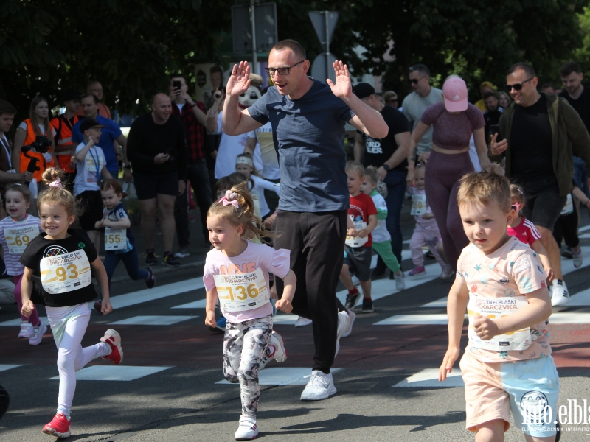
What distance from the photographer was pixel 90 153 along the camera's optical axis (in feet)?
71.5

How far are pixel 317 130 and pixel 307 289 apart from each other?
984mm

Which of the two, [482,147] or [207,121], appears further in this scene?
[207,121]

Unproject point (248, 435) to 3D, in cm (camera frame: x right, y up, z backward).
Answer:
(-24, -114, -931)

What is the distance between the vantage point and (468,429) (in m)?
7.37

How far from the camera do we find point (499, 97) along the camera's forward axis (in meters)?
34.3

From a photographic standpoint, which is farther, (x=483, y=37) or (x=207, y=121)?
(x=483, y=37)

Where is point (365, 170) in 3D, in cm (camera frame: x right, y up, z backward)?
(70, 50, -1747)

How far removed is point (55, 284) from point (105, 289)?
616mm

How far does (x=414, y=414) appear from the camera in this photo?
9929 mm

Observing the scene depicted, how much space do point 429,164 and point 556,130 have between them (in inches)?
45.3

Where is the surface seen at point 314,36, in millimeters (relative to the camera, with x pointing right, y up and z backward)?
(390, 3689, -35187)

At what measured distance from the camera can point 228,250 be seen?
9936 mm

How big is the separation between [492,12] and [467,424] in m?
43.7

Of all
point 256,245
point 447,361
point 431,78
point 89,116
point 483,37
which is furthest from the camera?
point 431,78

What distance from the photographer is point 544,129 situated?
612 inches

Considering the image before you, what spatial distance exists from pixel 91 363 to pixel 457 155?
3.97 m

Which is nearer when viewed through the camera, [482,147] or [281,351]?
[281,351]

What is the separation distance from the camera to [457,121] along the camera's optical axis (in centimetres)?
1544

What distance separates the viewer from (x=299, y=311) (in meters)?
11.2

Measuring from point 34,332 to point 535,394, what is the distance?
8540mm

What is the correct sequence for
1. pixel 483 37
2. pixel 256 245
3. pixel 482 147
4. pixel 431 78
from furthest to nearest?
pixel 431 78 → pixel 483 37 → pixel 482 147 → pixel 256 245

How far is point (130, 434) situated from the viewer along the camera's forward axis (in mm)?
9743
